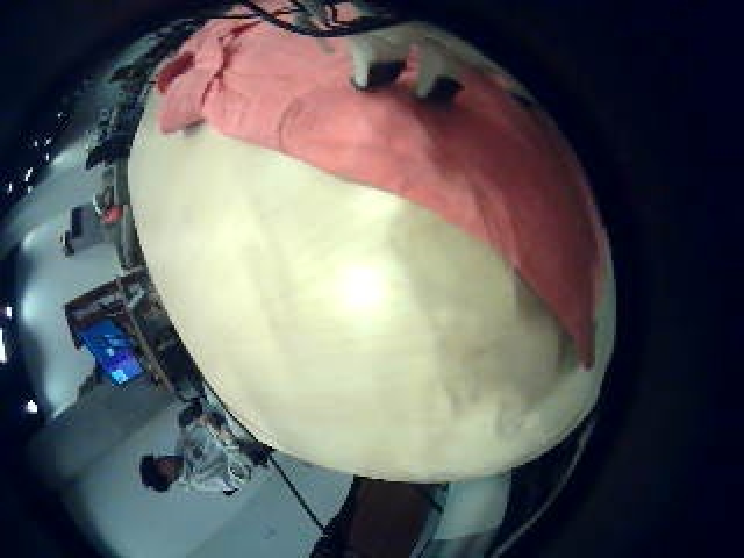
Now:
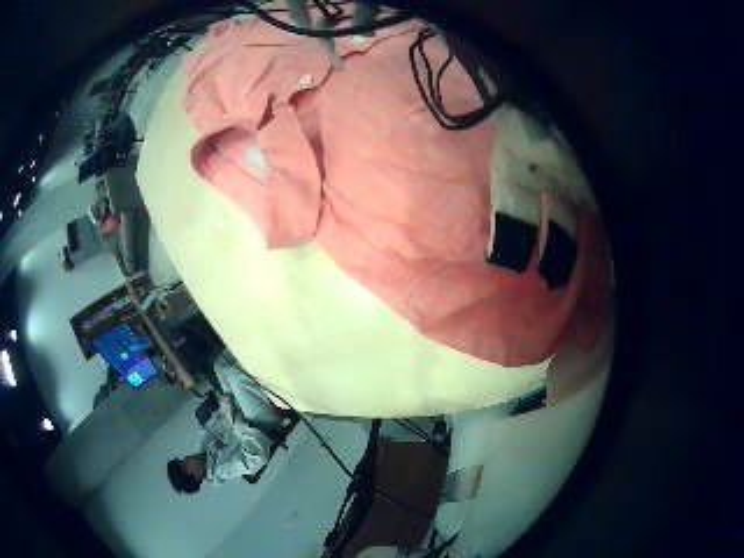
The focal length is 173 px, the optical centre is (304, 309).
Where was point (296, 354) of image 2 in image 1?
[267, 402]
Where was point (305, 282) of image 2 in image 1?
[275, 323]
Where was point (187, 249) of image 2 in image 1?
[156, 255]
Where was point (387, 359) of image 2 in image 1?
[383, 436]
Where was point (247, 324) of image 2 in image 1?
[213, 354]
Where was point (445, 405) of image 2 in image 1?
[444, 478]
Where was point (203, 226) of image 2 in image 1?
[167, 229]
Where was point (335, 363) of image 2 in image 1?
[315, 425]
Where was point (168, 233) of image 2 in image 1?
[144, 234]
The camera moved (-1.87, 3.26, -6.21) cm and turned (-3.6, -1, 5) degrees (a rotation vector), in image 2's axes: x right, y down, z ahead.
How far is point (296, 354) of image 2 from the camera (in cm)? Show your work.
Match in image 1: (267, 402)
Lens distortion: too large to triangulate
Depth ≈ 25.6 cm
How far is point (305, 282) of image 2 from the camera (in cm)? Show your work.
Match in image 1: (275, 323)
Lens distortion: small
Without the rotation = (275, 323) rotated by (3.6, 1, -5) degrees = (279, 314)
Shift in y = 314 - 282 = 32 px
Pixels from centre = 314 - 309 = 5 px
Depth = (focal length · move down - pixels from centre · move ahead) / shift = (173 · 3.26 - 5 · (-6.21)) / 32 = (563.98 - (-31.05)) / 32 = 595.03 / 32 = 18.6 cm
